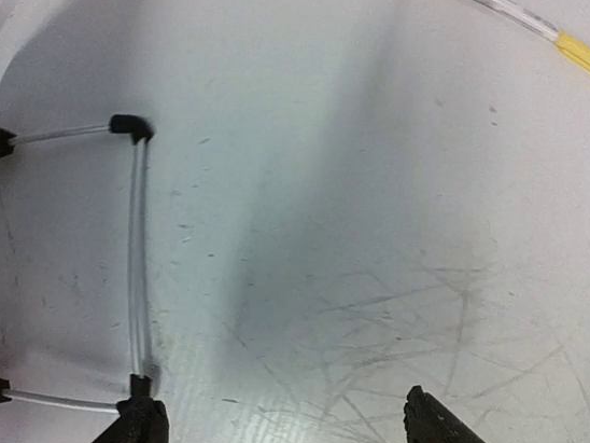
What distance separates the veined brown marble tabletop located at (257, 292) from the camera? I can't tell, because I don't see any veined brown marble tabletop.
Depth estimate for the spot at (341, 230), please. 17.1 centimeters
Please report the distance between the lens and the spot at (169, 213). 18.0 centimeters
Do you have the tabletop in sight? yep
